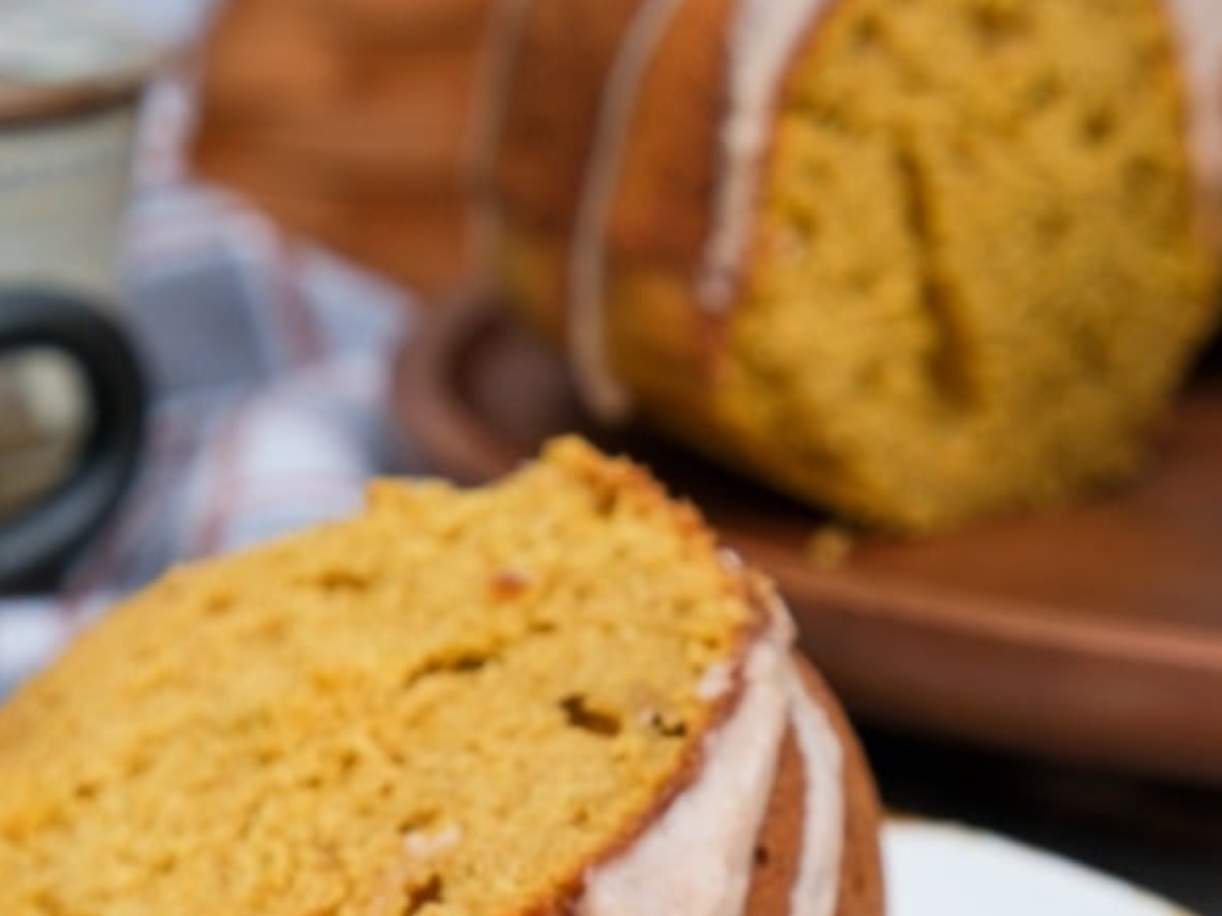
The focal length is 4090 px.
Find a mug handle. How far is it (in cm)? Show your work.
Pixel: (101, 445)
Edges: (47, 587), (74, 294)
Span in the image = sqrt((74 - 47)**2 + (587 - 294)**2) = 294 px
Actual span ~ 3.9 cm
Distance from the camera = focal length * actual span / span in the image = 4090 * 3.9 / 294 = 54.3 cm
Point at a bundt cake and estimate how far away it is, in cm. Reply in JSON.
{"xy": [395, 854], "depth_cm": 39.4}
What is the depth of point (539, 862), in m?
0.39
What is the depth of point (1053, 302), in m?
0.59
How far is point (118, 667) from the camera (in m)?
0.43
